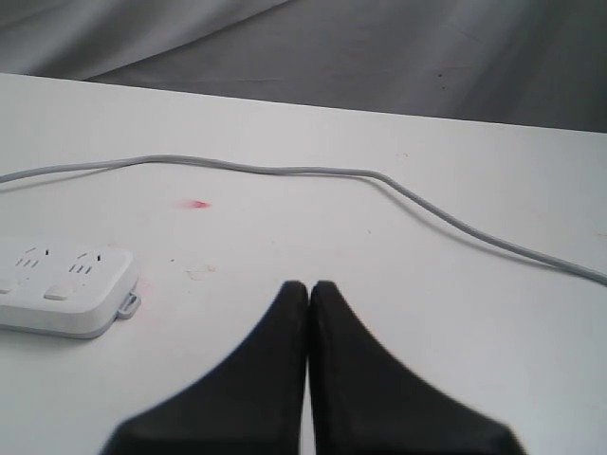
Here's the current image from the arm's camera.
Approach-axis distance from fingertips to the power strip, please. In cm, please.
Answer: 19.2
Should the hand be moved left or right to match up with the power strip?
Answer: left
